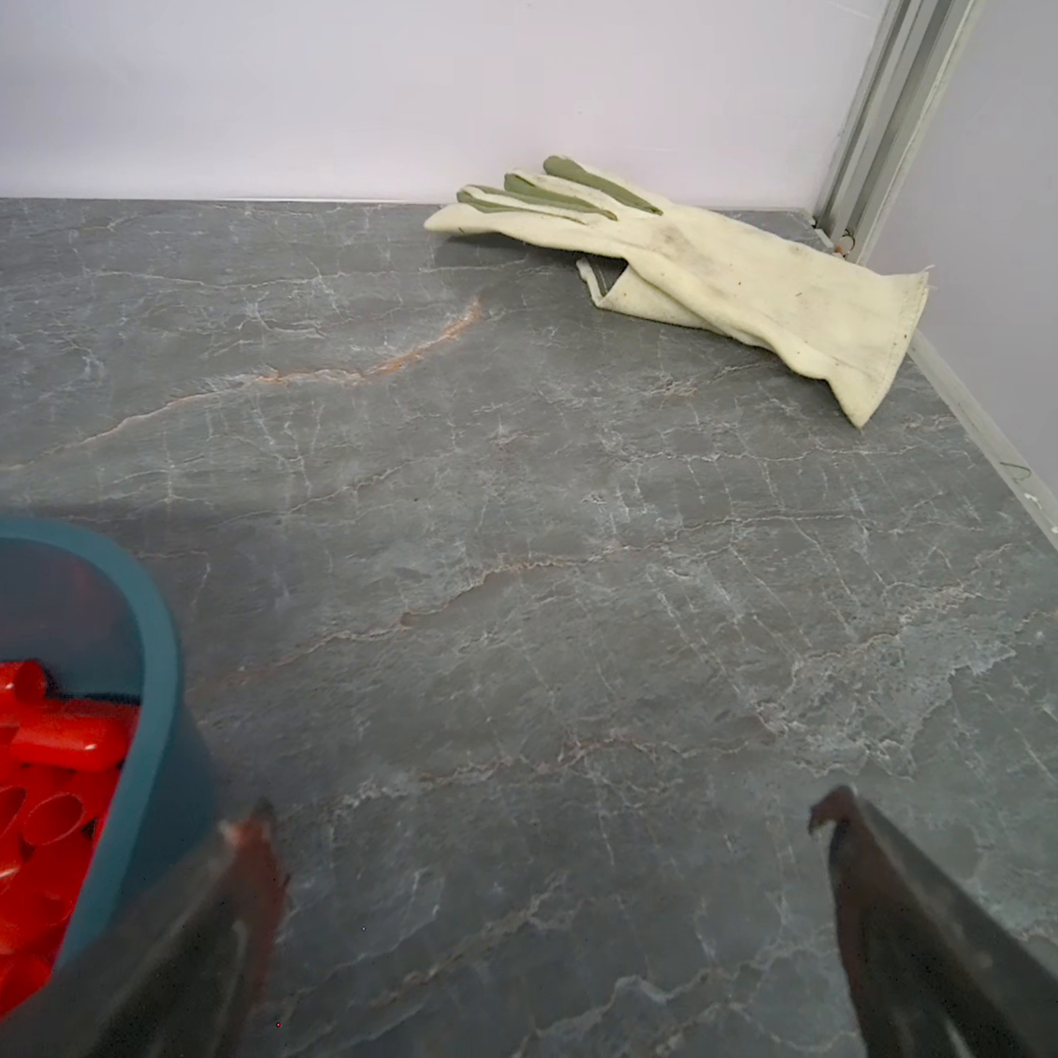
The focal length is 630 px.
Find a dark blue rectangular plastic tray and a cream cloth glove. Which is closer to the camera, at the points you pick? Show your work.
Dark blue rectangular plastic tray: pixel (161, 635), depth ~ 12.5 cm
Cream cloth glove: pixel (715, 275), depth ~ 30.4 cm
Depths: 12.5 < 30.4
Answer: dark blue rectangular plastic tray
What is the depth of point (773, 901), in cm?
15.8
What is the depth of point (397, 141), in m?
0.37
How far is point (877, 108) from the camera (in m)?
0.40
